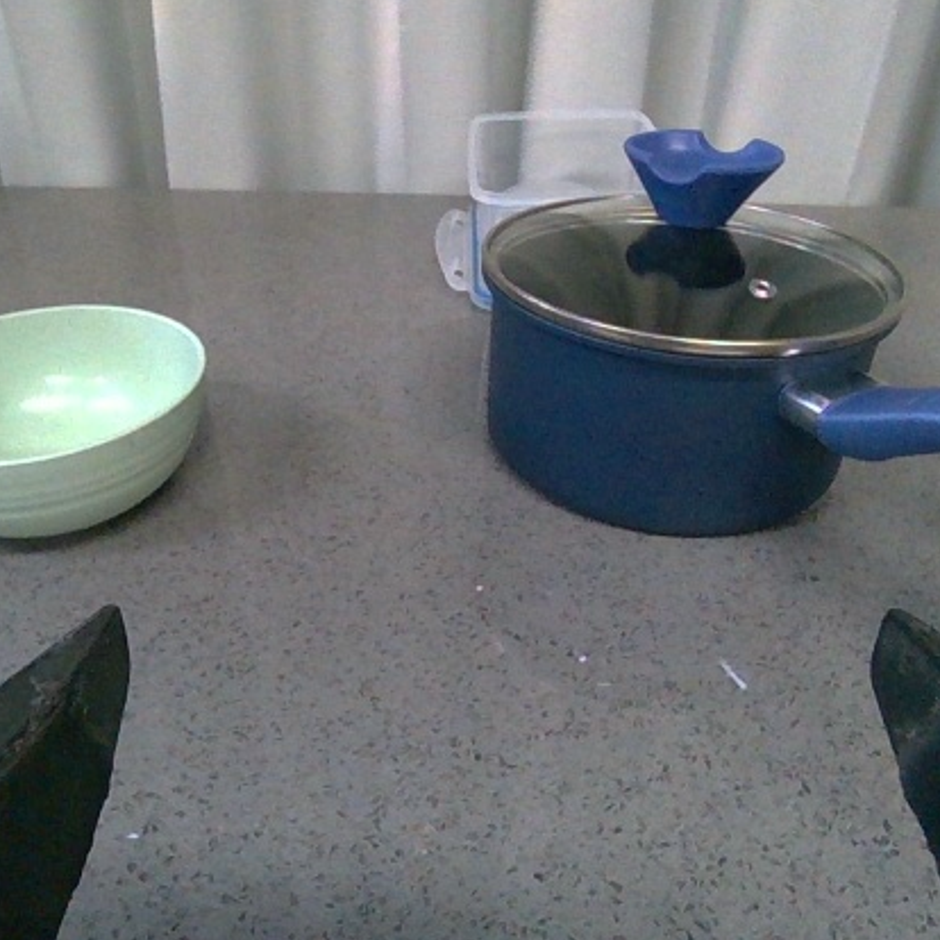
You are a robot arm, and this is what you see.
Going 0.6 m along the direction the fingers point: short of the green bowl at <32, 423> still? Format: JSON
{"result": false}
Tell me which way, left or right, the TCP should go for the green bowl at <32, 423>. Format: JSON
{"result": "left"}
